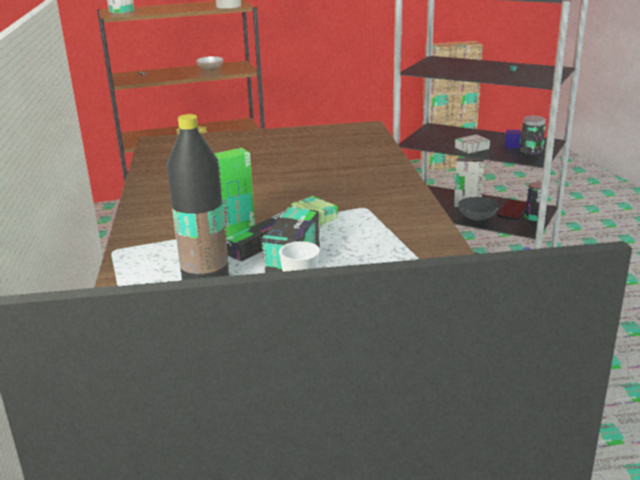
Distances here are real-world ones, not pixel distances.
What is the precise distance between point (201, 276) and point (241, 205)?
9.04 inches

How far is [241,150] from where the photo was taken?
1.45m

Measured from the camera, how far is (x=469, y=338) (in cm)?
88.9

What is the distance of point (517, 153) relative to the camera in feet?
7.83

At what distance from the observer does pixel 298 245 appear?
4.195ft

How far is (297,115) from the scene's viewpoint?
13.654 feet

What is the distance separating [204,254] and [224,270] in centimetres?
5.8

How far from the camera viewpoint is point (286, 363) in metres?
0.87

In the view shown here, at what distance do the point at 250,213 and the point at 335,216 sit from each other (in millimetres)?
192

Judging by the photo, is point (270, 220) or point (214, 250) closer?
point (214, 250)

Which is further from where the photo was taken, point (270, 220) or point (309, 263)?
point (270, 220)

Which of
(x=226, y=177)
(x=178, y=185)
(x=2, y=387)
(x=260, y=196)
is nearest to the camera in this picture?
(x=2, y=387)

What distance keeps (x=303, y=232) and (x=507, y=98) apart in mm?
3478

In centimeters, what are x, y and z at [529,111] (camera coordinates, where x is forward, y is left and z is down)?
(458.6, -131.0, -80.4)

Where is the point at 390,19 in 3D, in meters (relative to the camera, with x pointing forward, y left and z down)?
(4.081, -0.392, -1.227)

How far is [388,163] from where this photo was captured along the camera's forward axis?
1.88m

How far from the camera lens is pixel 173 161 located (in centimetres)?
121.8
